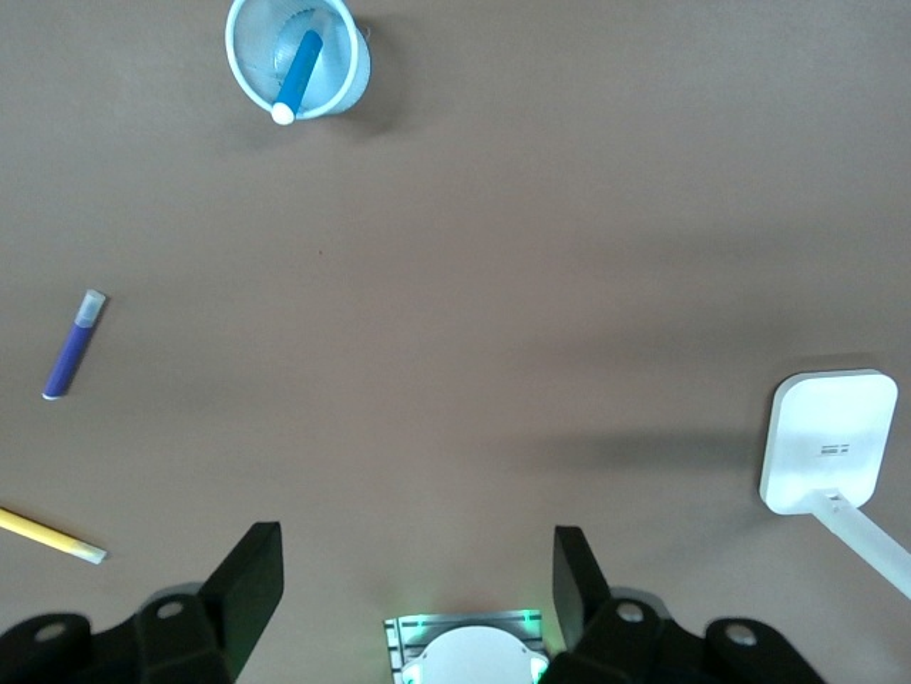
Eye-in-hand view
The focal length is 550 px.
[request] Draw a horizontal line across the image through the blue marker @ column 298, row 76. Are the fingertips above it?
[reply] no
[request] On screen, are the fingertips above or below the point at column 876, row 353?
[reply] below
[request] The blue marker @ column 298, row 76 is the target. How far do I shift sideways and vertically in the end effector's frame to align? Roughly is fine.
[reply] left: 4 in / up: 9 in
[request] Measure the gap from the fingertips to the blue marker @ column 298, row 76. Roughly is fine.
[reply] about 14 in
